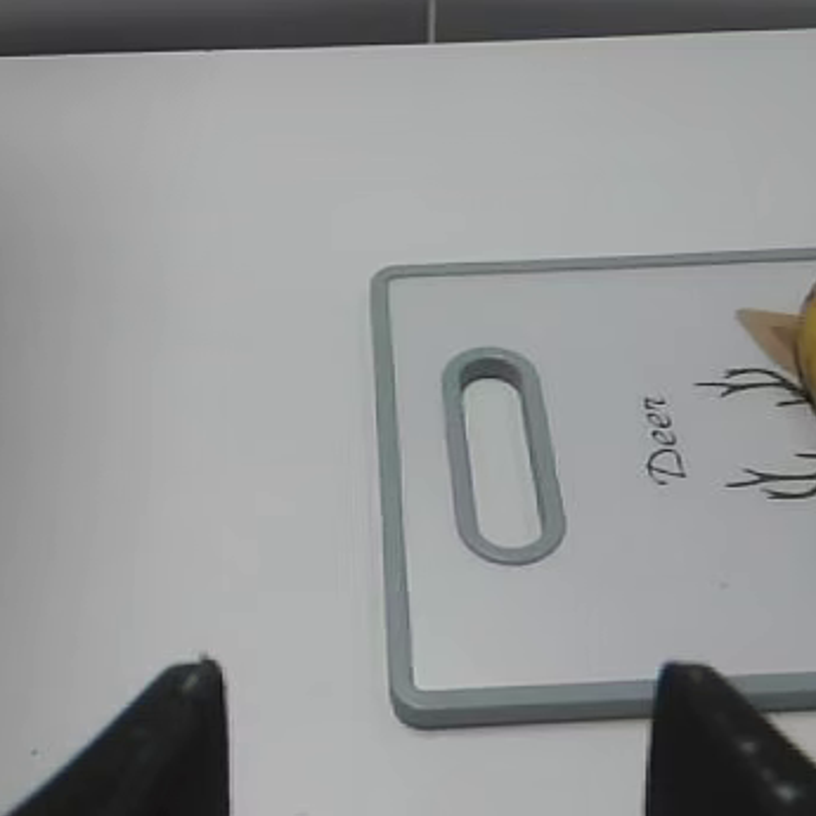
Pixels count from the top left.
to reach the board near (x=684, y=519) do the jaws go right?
Yes.
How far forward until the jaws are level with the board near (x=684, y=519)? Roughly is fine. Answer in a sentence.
The axial distance from the jaws to the board near (x=684, y=519) is 30 centimetres.
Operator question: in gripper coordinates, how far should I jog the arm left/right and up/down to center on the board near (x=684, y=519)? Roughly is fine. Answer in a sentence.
The in-plane displacement from the gripper axis to the board near (x=684, y=519) amounts to 10 centimetres right and 11 centimetres down.
